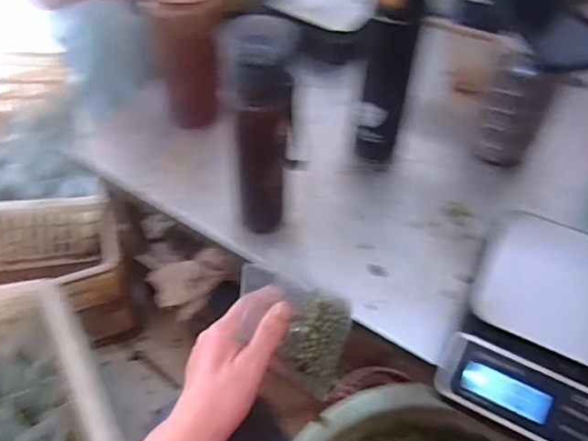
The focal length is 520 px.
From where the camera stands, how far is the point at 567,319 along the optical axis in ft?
1.672

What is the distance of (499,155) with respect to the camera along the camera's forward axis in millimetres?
654

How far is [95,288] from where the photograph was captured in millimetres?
807

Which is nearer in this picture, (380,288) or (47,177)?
(380,288)

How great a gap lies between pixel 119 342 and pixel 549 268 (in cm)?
75.0

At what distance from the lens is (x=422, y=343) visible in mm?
507

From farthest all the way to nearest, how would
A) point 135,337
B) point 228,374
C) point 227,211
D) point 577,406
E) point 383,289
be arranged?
point 135,337, point 227,211, point 383,289, point 577,406, point 228,374

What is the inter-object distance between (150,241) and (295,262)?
375 mm

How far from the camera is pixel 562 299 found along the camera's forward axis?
0.513 m

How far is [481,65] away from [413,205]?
21.2cm

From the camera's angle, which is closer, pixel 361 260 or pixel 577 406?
pixel 577 406

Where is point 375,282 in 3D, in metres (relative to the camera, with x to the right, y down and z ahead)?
(0.086, 0.066, 0.561)

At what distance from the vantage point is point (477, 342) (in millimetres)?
488

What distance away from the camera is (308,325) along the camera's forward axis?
0.434 meters

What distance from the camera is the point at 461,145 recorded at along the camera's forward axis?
68.0cm

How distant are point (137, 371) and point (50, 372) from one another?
287 millimetres

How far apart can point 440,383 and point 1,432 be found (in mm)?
500

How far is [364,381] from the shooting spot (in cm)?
61.4

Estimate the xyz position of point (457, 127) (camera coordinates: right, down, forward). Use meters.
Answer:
(0.206, -0.117, 0.679)

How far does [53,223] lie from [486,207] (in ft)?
2.188

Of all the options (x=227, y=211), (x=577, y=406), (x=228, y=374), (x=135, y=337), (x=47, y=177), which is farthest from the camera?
(x=135, y=337)

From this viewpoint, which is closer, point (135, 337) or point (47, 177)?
point (47, 177)

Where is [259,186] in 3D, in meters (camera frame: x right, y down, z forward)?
(-0.037, -0.035, 0.541)
